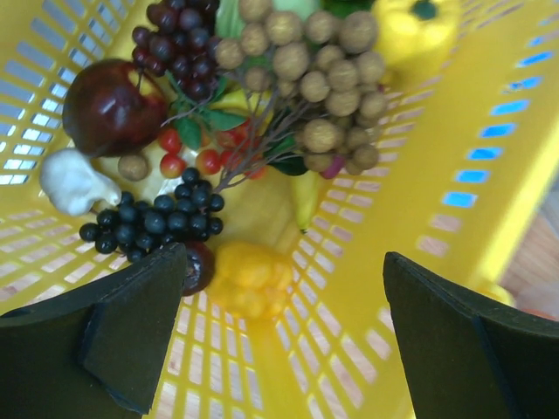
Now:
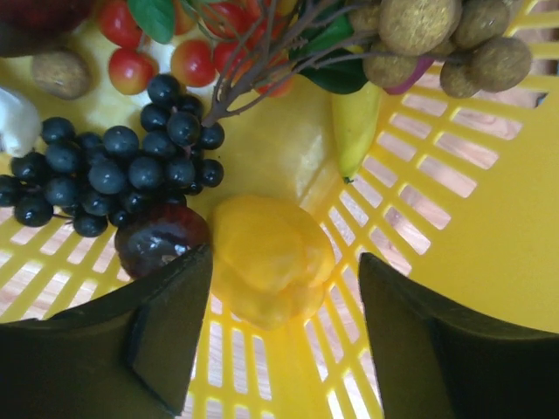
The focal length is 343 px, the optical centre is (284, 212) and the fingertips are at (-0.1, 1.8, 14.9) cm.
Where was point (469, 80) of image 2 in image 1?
[354, 165]
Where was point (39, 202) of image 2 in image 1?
[110, 238]
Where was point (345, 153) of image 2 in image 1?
[299, 212]
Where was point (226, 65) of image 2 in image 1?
[227, 161]
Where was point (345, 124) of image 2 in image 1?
[297, 194]
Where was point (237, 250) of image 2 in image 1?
[230, 268]
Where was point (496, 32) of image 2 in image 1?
[362, 142]
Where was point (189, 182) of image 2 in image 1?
[202, 230]
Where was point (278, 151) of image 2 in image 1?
[258, 214]
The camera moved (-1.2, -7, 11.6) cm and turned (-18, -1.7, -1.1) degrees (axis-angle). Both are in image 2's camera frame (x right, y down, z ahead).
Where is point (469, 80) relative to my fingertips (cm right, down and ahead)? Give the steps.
Match in image 1: (354, 165)
Lens distortion: small
With the camera's turn undone = (354, 165) rotated by (18, 1.7, 1.1) degrees = (374, 47)
Shift in x = 374 − 469 = -95 px
Pixels from centre = 374 − 284 = 90 px
Depth = (focal length × move right − pixels from centre × move ahead) ÷ shift = (343 × (-1.2) − 90 × 11.6) ÷ (-95) = (-411.6 − 1044) ÷ (-95) = -1455.6 ÷ (-95) = 15.3 cm
Right of the camera ≈ 8.4 cm
Down from the camera ≈ -6.0 cm
Offset = (right, down, depth) − fingertips = (8.4, -6.0, 15.3) − (-0.1, 1.8, 14.9) = (8.5, -7.8, 0.4) cm
Would the fingertips close on that exact spot? no
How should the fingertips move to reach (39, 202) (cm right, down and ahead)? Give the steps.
Match in image 1: (110, 238)
Lens distortion: small
With the camera's turn undone = (110, 238) rotated by (18, 1.7, 1.1) degrees = (119, 126)
Shift in x = 119 − 39 = 80 px
Pixels from centre = 119 − 284 = -165 px
Depth = (focal length × move right − pixels from centre × move ahead) ÷ shift = (343 × (-1.2) − (-165) × 11.6) ÷ 80 = (-411.6 − (-1914)) ÷ 80 = 1502.4 ÷ 80 = 18.8 cm
Right of the camera ≈ -13.7 cm
Down from the camera ≈ -0.6 cm
Offset = (right, down, depth) − fingertips = (-13.7, -0.6, 18.8) − (-0.1, 1.8, 14.9) = (-13.6, -2.4, 3.9) cm
Would the fingertips close on that exact spot? no
